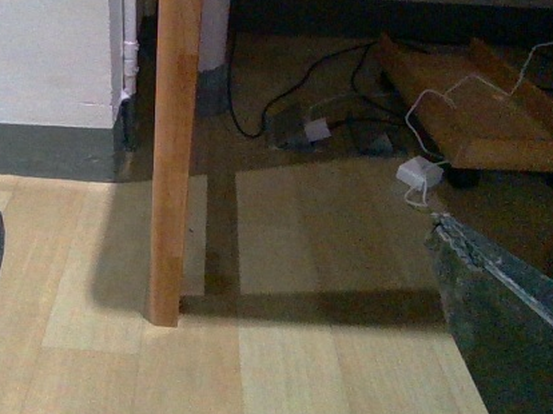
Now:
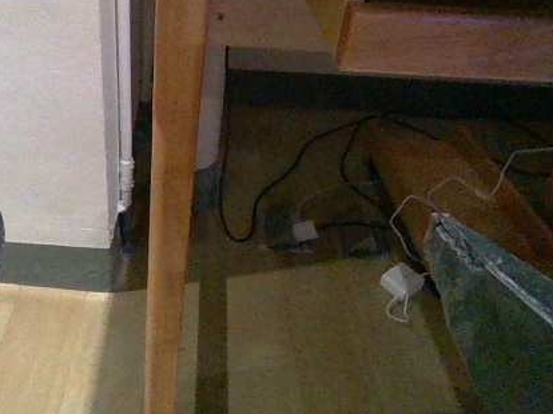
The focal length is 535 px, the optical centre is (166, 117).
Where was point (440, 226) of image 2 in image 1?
on the gripper
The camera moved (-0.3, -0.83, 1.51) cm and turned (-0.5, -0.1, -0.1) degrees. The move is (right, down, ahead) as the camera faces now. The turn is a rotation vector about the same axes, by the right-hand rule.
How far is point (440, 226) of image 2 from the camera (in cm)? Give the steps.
In image 1: it moves with the camera, so can't triangulate
Depth by eye: about 9.7 cm
